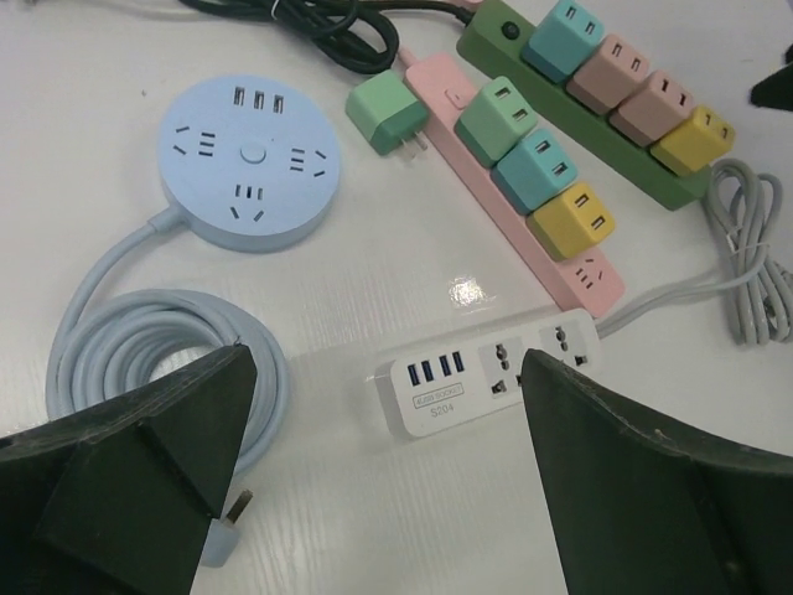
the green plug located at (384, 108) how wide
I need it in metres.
0.045 m.
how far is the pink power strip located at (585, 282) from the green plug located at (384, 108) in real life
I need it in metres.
0.189 m.
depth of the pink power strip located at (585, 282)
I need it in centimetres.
35.4 cm.
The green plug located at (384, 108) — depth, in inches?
13.1 in.
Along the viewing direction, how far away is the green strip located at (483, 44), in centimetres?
37.9 cm.
